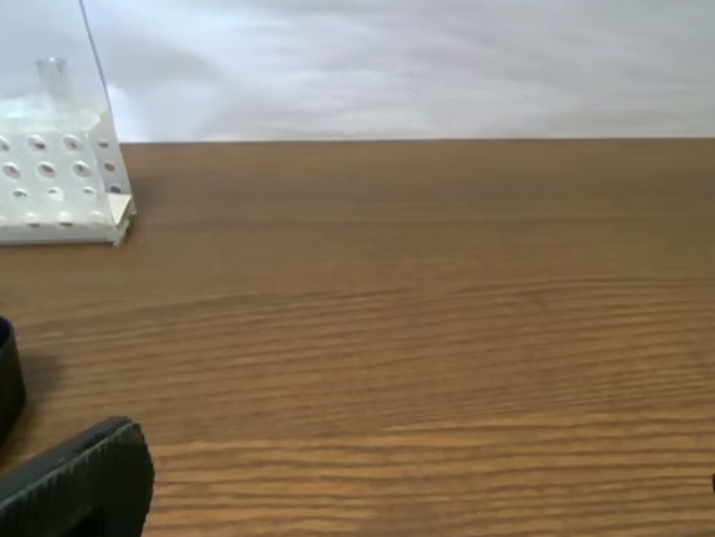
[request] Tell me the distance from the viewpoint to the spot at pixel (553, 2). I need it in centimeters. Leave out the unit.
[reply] 55.0
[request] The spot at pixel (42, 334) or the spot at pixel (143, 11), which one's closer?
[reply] spot at pixel (42, 334)
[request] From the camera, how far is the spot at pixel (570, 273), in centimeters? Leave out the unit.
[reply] 42.1
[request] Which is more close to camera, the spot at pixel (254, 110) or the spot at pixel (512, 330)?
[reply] spot at pixel (512, 330)
